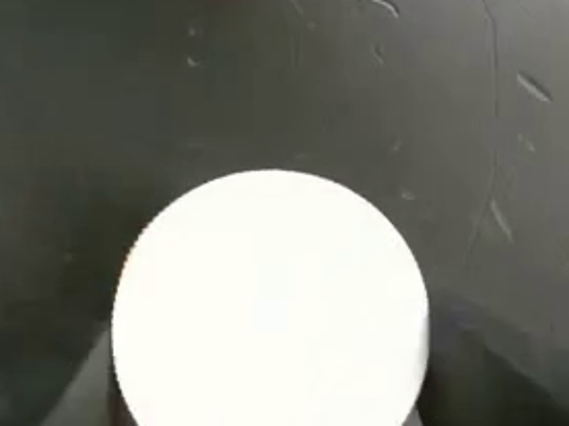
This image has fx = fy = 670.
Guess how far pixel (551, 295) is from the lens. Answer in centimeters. 17.4 centimeters
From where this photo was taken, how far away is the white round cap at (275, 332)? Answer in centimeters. 9.0 centimeters
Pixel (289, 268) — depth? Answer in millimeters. 92 millimeters
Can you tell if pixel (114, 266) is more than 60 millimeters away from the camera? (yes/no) Yes
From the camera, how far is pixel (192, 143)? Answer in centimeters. 15.8 centimeters
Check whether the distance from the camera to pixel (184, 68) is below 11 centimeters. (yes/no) No
